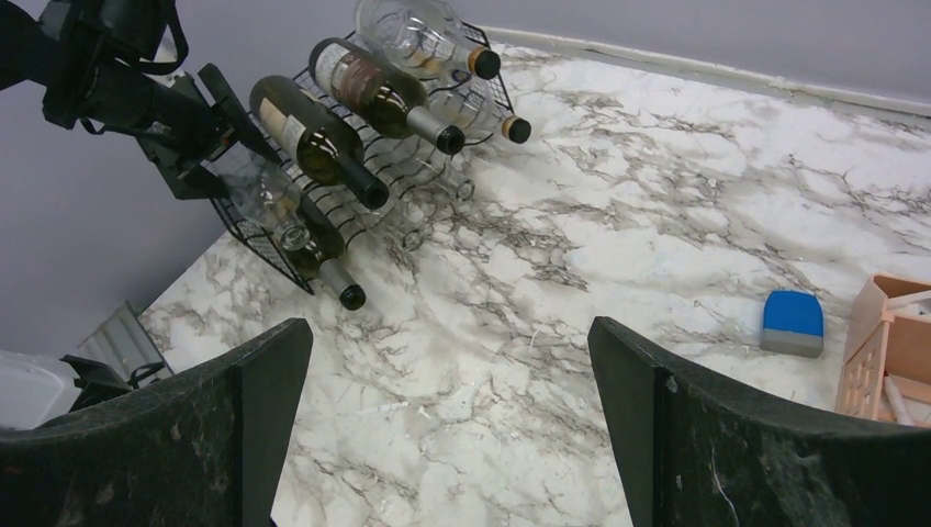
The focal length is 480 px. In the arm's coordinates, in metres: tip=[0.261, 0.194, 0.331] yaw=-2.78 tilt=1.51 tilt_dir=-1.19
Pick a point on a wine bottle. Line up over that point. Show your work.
Wine bottle: pixel (377, 90)
Where the gripper would land: (580, 504)
Error right in the image ~ -0.143 m
Error up in the image ~ 0.386 m
Image right, in the arm's axes = (cos(yaw), sin(yaw)) = (cos(-2.78), sin(-2.78)) = (-0.935, -0.354)
Image up, in the arm's axes = (-sin(yaw), cos(yaw)) = (0.354, -0.935)
Move = error right * image right + error up * image up = -0.143 * (-0.935, -0.354) + 0.386 * (0.354, -0.935) = (0.270, -0.310) m
Goal = tip + move = (0.261, 0.194) + (0.270, -0.310) = (0.531, -0.116) m
Distance to move = sqrt(0.270**2 + (-0.310)**2) = 0.411 m
Lined up before moving (within 0.02 m)? 0.411 >= 0.02, so no
